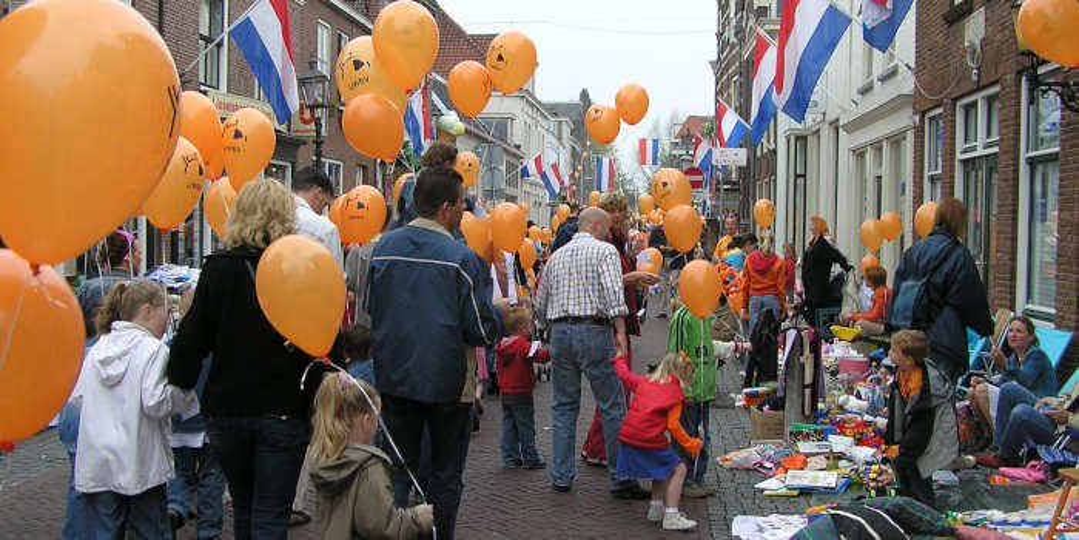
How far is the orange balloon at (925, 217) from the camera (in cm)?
960.9
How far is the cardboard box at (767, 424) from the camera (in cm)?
783.6
